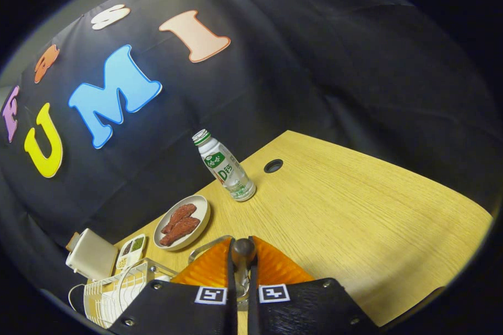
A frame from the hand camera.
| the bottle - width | 0.057m. |
